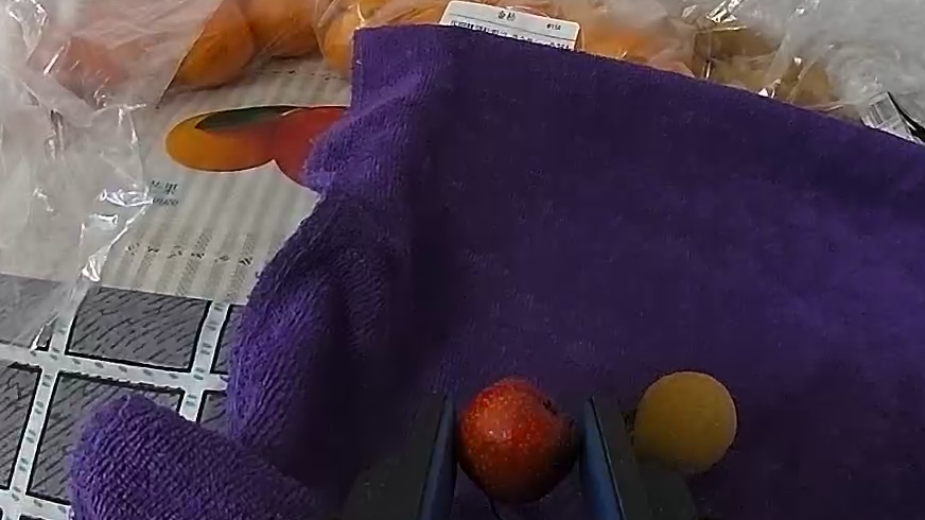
If we want the small red fruit located at (517,443) and the dull yellow-brown round fruit located at (687,419) less likely to touch, which way should the dull yellow-brown round fruit located at (687,419) be nudged sideways in the picture, right or left?
Right.
If the small red fruit located at (517,443) slid steadily leftward across the picture while the dull yellow-brown round fruit located at (687,419) stayed put, would their side-to-side gap shrink at first?
No.
Counting pixel columns from the left edge, does the purple towel located at (924,338) come after the middle column?
Yes.
